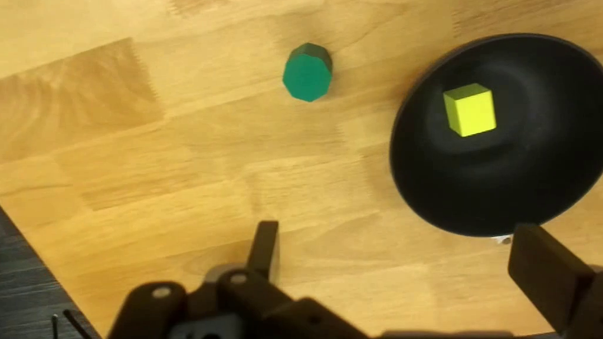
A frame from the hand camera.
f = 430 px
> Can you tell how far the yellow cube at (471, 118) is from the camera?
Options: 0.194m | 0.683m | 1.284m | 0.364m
0.364m
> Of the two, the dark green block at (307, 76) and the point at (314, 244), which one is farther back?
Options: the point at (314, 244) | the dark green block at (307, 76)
the point at (314, 244)
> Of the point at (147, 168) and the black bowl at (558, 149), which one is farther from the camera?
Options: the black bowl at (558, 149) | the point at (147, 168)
the point at (147, 168)
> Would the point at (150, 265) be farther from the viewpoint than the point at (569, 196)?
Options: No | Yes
Yes
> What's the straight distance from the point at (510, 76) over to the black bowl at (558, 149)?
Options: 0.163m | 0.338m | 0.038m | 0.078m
0.078m
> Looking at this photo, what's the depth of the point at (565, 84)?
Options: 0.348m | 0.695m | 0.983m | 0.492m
0.348m
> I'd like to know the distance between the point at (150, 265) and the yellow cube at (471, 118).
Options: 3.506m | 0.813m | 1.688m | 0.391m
0.391m
